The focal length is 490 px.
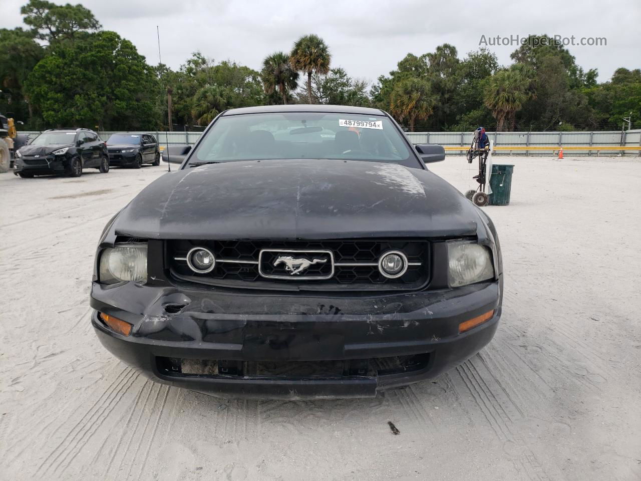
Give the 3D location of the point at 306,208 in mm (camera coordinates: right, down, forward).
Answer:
(-61, -135, 2098)

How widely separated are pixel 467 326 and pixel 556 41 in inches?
2813

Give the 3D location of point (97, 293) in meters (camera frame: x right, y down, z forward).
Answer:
(-0.97, 0.23, 2.15)

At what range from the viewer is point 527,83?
1695 inches

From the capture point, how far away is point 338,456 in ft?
6.57

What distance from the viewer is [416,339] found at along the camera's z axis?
193 cm

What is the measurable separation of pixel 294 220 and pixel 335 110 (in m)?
2.06

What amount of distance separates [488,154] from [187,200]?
842 centimetres

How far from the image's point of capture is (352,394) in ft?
6.45

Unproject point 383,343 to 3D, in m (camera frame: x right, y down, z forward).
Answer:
(0.24, 0.40, 1.90)

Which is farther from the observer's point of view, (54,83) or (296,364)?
(54,83)

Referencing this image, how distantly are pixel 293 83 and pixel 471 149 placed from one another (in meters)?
34.8

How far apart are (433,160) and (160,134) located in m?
34.5

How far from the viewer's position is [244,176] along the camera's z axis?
2576 millimetres

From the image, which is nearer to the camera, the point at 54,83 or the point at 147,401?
the point at 147,401

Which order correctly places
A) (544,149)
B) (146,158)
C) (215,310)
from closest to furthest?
(215,310) → (146,158) → (544,149)

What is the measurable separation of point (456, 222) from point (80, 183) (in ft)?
44.5

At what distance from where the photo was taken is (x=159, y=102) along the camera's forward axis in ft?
177

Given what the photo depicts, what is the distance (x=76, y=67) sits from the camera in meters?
41.3

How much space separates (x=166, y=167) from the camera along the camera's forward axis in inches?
845

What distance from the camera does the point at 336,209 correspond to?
2111mm

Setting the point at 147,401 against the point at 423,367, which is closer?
the point at 423,367

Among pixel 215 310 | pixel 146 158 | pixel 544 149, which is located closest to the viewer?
pixel 215 310
